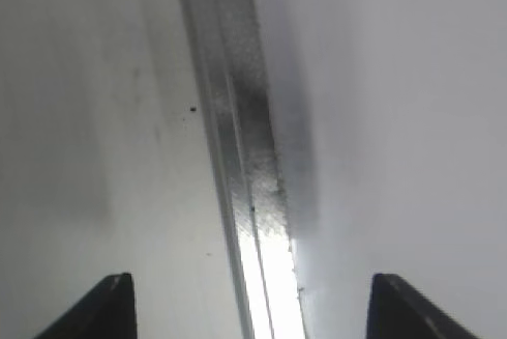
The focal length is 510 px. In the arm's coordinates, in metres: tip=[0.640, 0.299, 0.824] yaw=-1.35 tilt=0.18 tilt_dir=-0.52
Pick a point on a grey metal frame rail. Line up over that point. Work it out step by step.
Grey metal frame rail: pixel (238, 184)
Spot straight below the gripper: (221, 235)
Error right in the picture ≈ 0.005 m
Error up in the picture ≈ 0.018 m
Picture right, in the arm's axes = (cos(yaw), sin(yaw)) = (cos(-1.35), sin(-1.35)) = (0.219, -0.976)
Picture up, in the arm's axes = (-sin(yaw), cos(yaw)) = (0.976, 0.219)
Move = error right · picture right + error up · picture up = 0.005 · (0.219, -0.976) + 0.018 · (0.976, 0.219) = (0.019, -0.001) m
Goal = tip + move = (0.640, 0.299) + (0.019, -0.001) = (0.659, 0.298) m
Distance to move = √(0.019² + (-0.001)²) = 0.019 m
Lined up already (within 0.02 m)? 0.019 < 0.02, so yes
